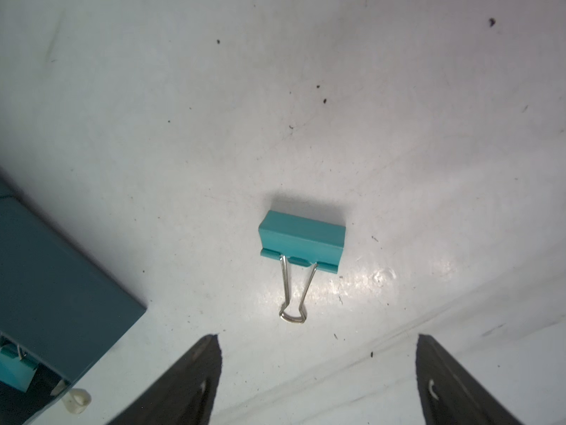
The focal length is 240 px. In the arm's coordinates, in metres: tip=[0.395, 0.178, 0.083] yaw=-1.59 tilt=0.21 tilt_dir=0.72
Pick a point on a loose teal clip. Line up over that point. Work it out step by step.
Loose teal clip: at (302, 236)
Where the gripper would land: (333, 270)
Gap right in the image ~ -0.018 m
Gap up in the image ~ 0.023 m
Image right, in the arm's axes = (cos(yaw), sin(yaw)) = (cos(-1.59), sin(-1.59)) = (-0.019, -1.000)
Image up, in the arm's axes = (-sin(yaw), cos(yaw)) = (1.000, -0.019)
Move = gap right * image right + gap up * image up = -0.018 * (-0.019, -1.000) + 0.023 * (1.000, -0.019) = (0.023, 0.018) m
Goal = tip + move = (0.395, 0.178) + (0.023, 0.018) = (0.418, 0.196) m
Length of the move = sqrt(0.023**2 + 0.018**2) = 0.029 m
Already lined up (within 0.02 m)? 0.029 >= 0.02, so no
